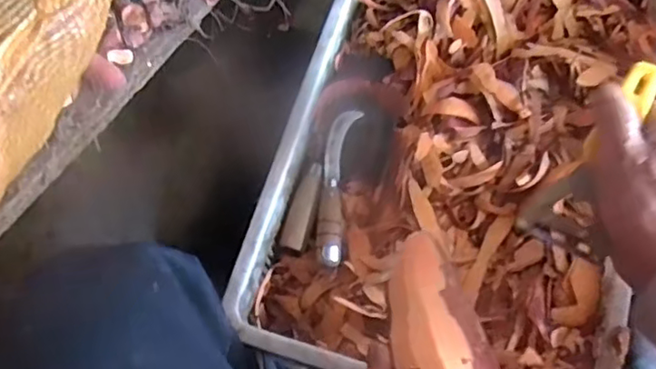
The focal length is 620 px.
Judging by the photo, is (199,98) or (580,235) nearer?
(580,235)

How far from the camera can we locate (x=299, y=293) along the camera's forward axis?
67.2 cm

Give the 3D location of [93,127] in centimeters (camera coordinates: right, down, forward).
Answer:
(-22.1, -5.3, 58.5)

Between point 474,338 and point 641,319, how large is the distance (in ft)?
0.343

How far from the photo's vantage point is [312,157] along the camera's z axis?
0.695 metres

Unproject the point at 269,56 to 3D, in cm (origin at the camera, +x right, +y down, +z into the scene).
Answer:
(-9.8, -21.5, 104.6)

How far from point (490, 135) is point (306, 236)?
0.226 metres

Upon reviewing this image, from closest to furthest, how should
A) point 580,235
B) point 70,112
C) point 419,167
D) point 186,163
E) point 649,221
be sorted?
point 649,221, point 580,235, point 70,112, point 419,167, point 186,163

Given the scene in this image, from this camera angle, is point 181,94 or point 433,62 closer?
point 433,62

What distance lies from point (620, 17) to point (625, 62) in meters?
0.051

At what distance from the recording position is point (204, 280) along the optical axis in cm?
39.9

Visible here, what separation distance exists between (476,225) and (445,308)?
0.289 meters

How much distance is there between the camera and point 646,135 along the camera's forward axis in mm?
398

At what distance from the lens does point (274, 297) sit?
0.675 m

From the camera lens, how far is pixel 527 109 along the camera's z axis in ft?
2.042

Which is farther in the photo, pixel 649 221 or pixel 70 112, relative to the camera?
pixel 70 112

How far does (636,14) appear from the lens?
66.8 centimetres

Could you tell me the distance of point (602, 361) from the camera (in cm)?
54.2

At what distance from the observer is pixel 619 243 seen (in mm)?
384

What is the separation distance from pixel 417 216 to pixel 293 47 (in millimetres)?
522

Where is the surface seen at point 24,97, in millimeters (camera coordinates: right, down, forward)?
(-243, -69, 499)

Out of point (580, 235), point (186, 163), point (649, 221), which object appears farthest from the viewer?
point (186, 163)

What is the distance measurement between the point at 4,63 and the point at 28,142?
7.3 centimetres
